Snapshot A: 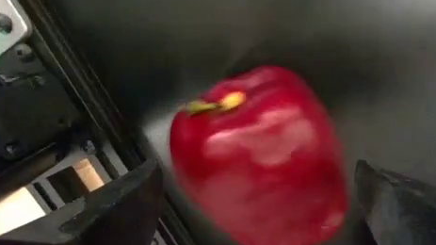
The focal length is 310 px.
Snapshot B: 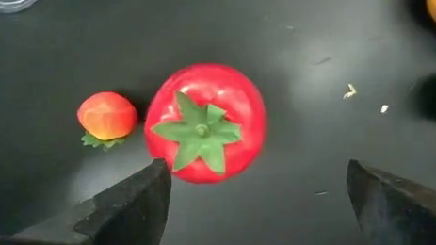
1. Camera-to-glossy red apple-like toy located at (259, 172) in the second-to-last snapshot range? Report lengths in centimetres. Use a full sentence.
The glossy red apple-like toy located at (259, 172) in the second-to-last snapshot sits 11.5 centimetres from the camera.
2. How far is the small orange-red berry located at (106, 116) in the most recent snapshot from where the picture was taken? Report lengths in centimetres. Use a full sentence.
The small orange-red berry located at (106, 116) in the most recent snapshot has a depth from the camera of 17.8 centimetres.
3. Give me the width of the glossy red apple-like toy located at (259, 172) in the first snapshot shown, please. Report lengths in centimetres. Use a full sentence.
Edge to edge, the glossy red apple-like toy located at (259, 172) in the first snapshot shown spans 6.4 centimetres.
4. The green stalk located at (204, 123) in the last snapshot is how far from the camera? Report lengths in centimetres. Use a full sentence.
The distance between the camera and the green stalk located at (204, 123) in the last snapshot comes out to 15.3 centimetres.
